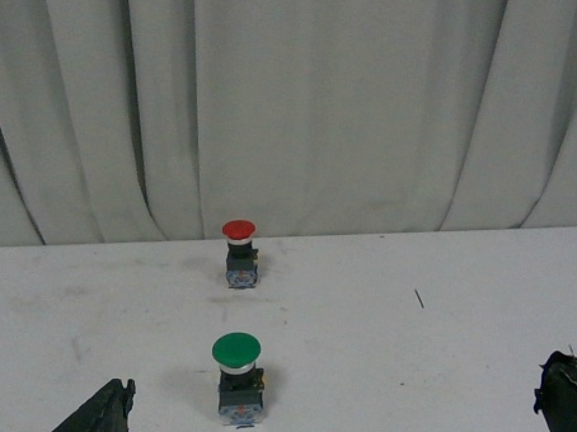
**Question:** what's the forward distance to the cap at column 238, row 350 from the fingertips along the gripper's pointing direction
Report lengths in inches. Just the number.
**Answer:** 9.1

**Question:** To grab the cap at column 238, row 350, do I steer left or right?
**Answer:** left

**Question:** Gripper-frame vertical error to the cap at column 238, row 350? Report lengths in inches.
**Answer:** 7.1 down

